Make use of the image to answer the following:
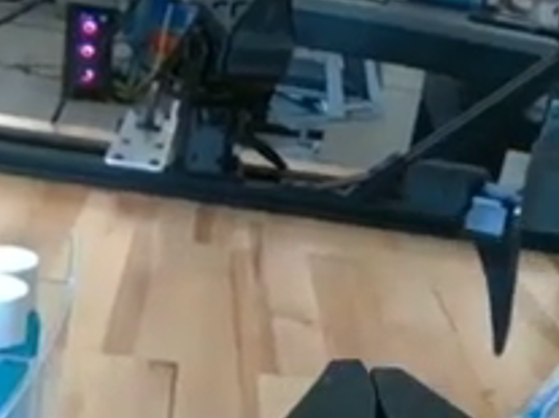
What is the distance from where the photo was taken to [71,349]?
0.38 m

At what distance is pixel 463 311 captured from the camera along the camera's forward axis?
473 millimetres

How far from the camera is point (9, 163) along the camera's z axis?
1.846 ft

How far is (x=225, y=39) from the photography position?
684 millimetres

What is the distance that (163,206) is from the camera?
53.0 centimetres
